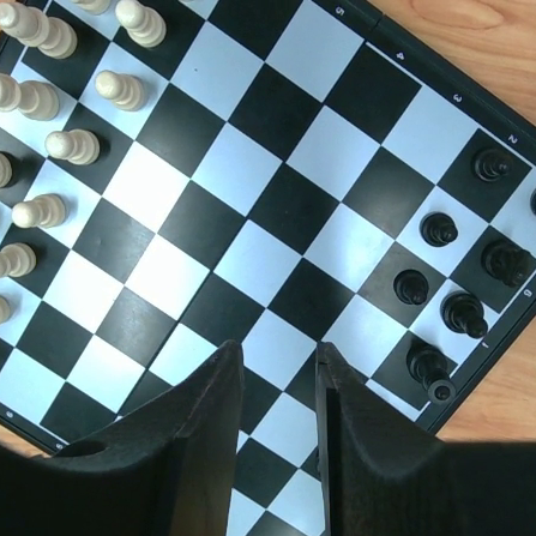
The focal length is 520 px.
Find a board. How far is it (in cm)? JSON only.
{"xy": [263, 186], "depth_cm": 24.3}
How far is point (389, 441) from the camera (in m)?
0.076
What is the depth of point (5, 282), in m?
0.261
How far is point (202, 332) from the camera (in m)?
0.260
